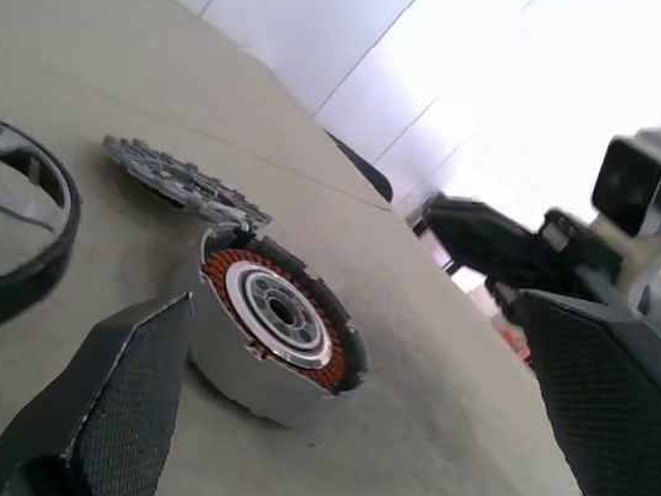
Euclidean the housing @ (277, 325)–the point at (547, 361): 118 millimetres
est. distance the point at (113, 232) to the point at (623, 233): 225 millimetres
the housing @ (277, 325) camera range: 192 millimetres
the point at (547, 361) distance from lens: 93 millimetres
